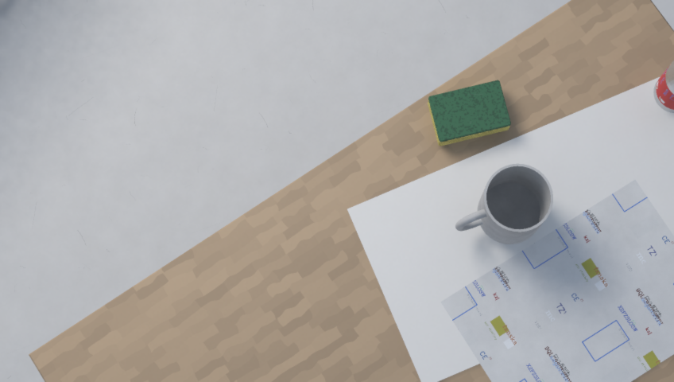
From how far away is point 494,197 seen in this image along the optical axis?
160.4 cm

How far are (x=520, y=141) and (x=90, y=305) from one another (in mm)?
991

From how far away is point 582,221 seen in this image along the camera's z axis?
62.90 inches

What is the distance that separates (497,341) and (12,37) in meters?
1.244

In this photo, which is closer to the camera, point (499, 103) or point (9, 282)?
point (499, 103)

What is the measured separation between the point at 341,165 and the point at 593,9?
0.394 m

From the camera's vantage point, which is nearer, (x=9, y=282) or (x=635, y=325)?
(x=635, y=325)

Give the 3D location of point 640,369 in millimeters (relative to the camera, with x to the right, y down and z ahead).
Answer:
(380, 223, 1562)

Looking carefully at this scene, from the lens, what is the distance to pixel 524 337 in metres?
1.574

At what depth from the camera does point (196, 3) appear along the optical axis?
2.373 meters

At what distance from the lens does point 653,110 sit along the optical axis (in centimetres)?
162.0

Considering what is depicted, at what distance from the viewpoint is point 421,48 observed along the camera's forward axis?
7.679 ft

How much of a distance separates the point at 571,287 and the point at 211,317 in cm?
46.0

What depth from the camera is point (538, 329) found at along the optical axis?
1575 mm

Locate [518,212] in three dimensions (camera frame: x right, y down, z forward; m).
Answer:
(0.233, 0.028, 1.599)

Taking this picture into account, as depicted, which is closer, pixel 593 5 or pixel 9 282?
pixel 593 5

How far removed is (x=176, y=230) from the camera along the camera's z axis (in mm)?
2296
